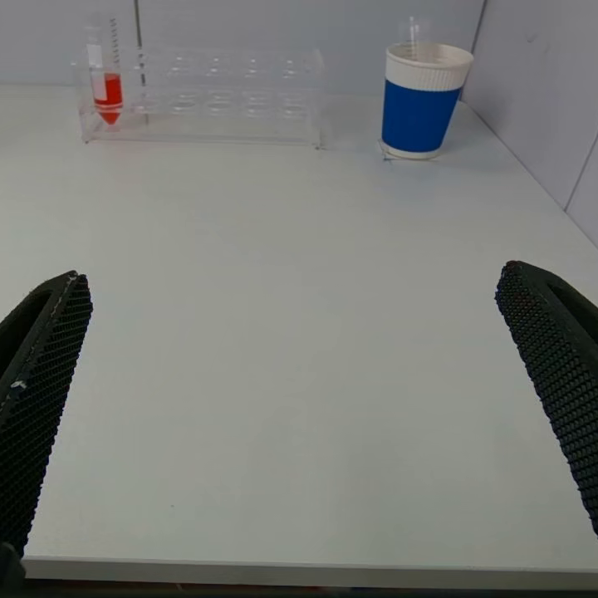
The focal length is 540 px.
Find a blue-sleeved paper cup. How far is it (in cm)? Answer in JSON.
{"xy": [423, 81], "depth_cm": 46.8}
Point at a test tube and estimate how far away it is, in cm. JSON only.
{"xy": [110, 81], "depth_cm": 51.1}
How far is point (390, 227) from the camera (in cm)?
42.3
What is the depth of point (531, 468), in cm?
25.5
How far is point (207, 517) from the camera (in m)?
0.23
